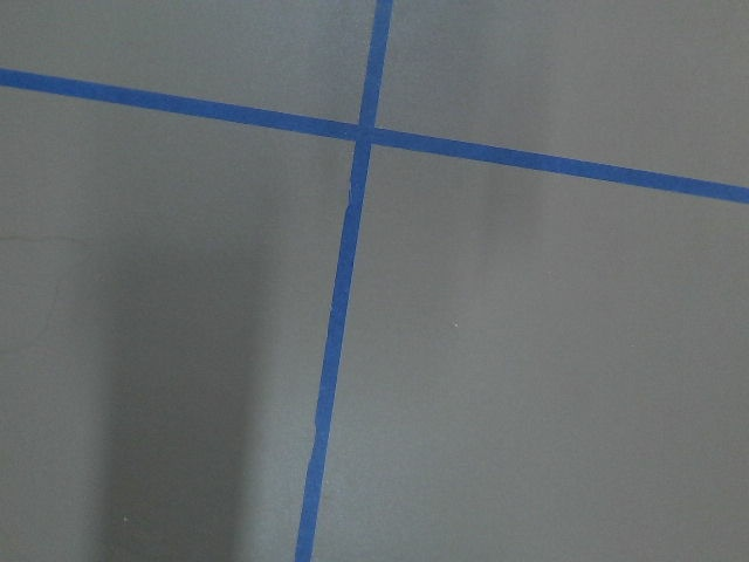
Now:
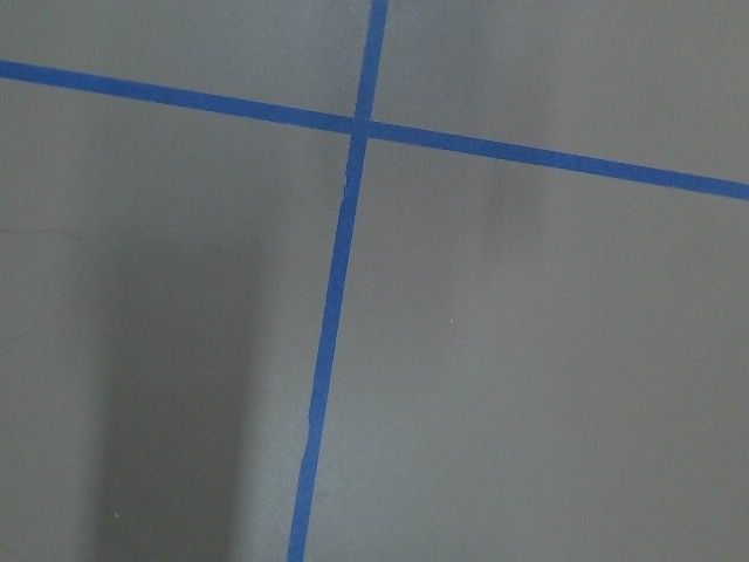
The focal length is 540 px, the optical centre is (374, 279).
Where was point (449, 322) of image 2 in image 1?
[454, 325]
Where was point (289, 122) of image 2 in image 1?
[294, 129]
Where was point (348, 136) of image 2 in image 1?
[352, 143]
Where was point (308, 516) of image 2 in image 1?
[315, 519]
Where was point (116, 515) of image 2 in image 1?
[125, 519]
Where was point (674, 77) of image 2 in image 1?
[673, 83]
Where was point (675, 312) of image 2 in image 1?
[676, 314]
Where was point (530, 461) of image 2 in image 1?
[534, 463]
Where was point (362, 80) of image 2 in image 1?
[366, 87]
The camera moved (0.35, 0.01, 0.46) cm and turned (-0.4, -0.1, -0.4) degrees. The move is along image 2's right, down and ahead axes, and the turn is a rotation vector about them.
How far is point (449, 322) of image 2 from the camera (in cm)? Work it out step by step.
Same point in image 1: (454, 325)
Lens distortion: small
Without the rotation = (454, 325) rotated by (0.4, 0.1, 0.4) degrees = (455, 322)
Shift in x = 455 - 449 = 6 px, too small to triangulate
Depth by eye ≈ 33.6 cm
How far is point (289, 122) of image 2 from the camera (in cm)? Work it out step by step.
Same point in image 1: (294, 129)
Lens distortion: small
Without the rotation = (294, 129) rotated by (0.4, 0.1, 0.4) degrees = (296, 124)
Shift in x = 296 - 289 = 7 px, too small to triangulate
Depth by eye ≈ 32.6 cm
